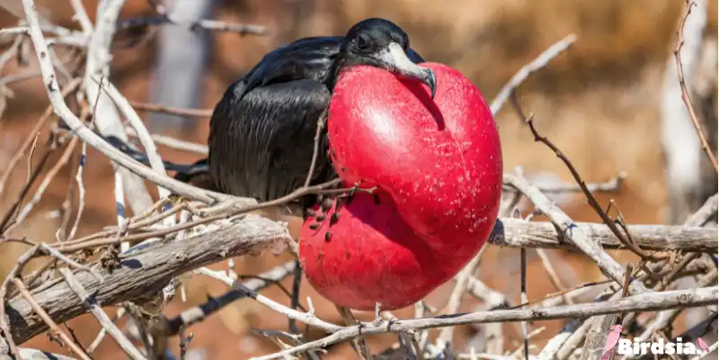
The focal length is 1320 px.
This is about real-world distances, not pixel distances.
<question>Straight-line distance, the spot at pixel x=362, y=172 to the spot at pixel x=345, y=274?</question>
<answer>About 13.0 centimetres, straight-line.</answer>
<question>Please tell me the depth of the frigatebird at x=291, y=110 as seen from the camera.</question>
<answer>170.8 centimetres, roughly.</answer>
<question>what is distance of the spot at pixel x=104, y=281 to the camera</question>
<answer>Maybe 153.5 centimetres.</answer>
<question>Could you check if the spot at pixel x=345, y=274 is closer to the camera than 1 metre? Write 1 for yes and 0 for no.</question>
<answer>0</answer>
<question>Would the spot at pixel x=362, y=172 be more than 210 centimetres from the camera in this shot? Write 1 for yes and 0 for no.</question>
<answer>0</answer>
